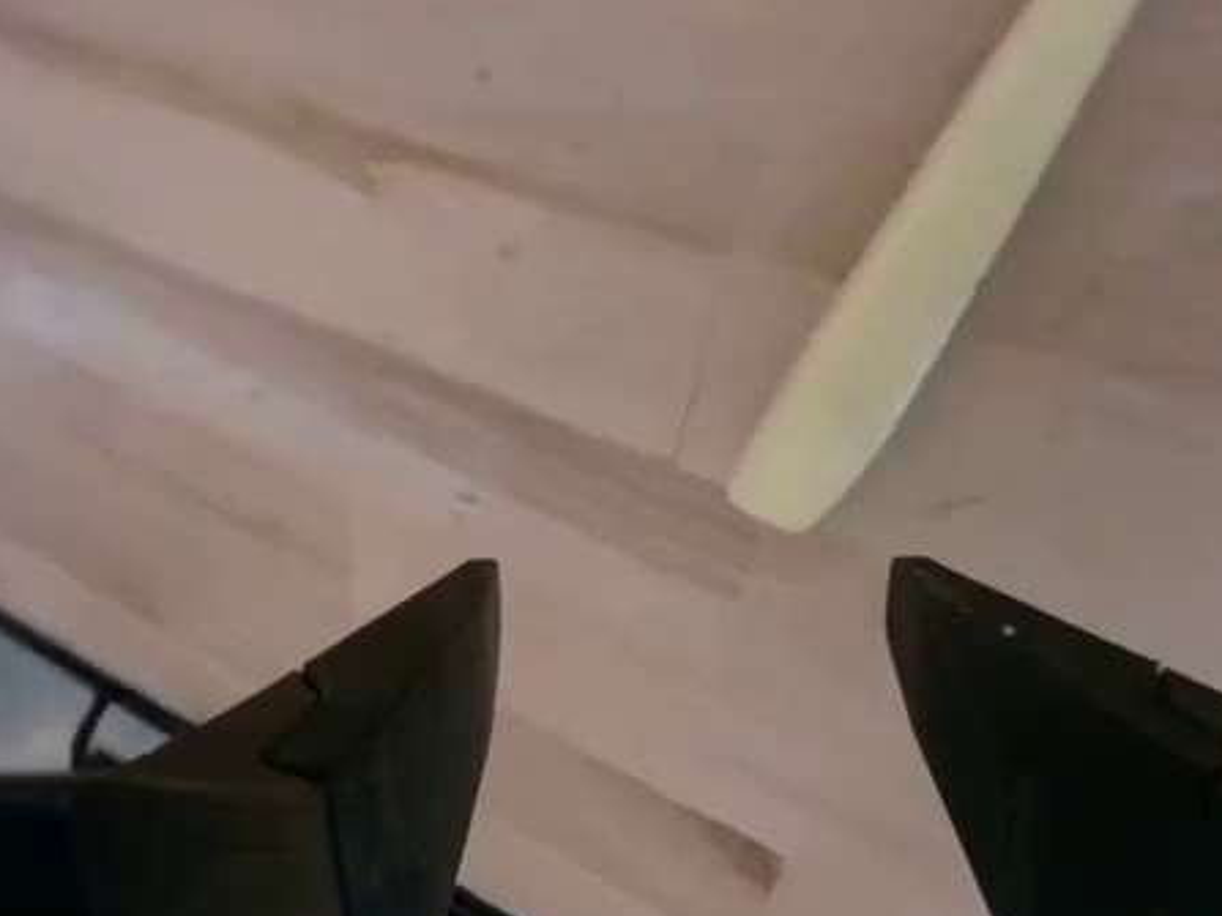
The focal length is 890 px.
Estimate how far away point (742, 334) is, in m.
0.162
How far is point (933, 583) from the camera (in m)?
0.095
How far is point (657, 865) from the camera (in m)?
0.243
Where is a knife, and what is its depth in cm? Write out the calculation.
Pixel: (944, 231)
Opposite edges: (904, 195), (996, 253)
Size in pixels = sqrt((996 - 904)^2 + (253 - 195)^2) = 109 px
True size ≈ 1.6 cm
Depth = focal length * true size / size in pixels = 890 * 1.6 / 109 = 13.1 cm
